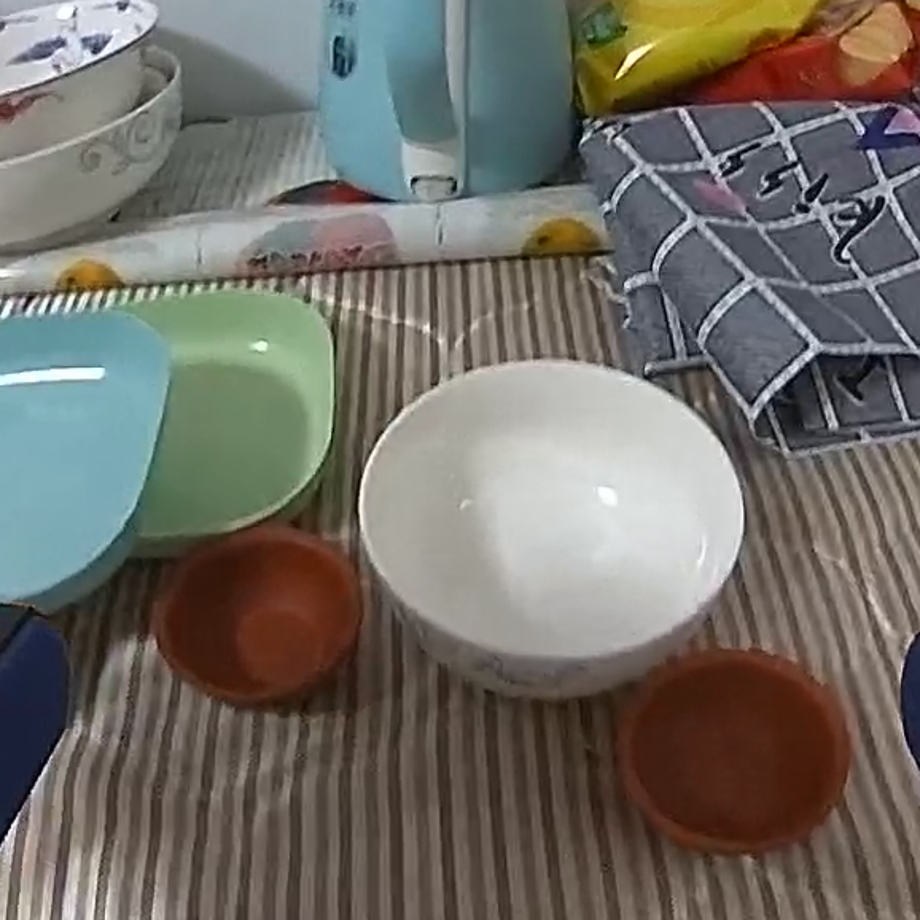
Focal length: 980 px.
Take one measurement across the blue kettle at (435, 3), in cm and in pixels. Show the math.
Actual size: about 12.7 cm
Endpoints: (325, 3), (565, 3)
Apparent size = 565 - 325 = 240 px
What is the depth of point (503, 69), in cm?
49.0
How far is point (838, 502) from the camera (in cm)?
37.5
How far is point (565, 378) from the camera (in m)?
0.351
